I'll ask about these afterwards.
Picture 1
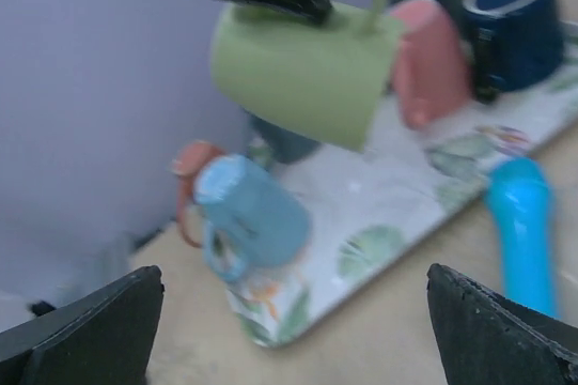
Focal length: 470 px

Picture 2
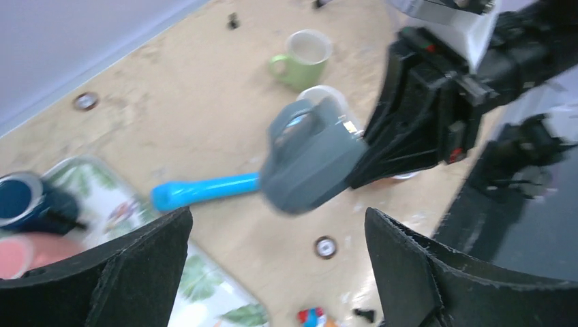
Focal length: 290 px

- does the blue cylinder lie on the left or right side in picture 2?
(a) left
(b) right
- a
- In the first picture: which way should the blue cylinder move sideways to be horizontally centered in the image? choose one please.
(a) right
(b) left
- b
